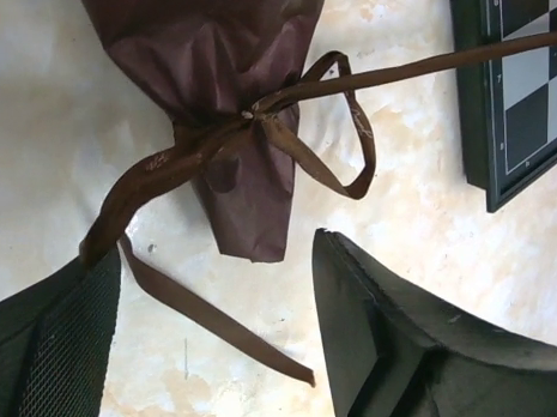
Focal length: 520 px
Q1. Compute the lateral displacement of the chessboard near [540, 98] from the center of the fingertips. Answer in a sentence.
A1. The side-to-side move that centers the gripper on the chessboard is 0.159 m right.

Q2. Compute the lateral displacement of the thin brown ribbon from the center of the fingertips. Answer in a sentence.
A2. The side-to-side move that centers the gripper on the thin brown ribbon is 0.005 m left.

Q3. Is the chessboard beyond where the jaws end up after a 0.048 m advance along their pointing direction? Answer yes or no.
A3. yes

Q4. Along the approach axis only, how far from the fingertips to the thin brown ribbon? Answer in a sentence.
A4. In the pointing direction, the distance still to close between the jaws and the thin brown ribbon is 0.018 m.

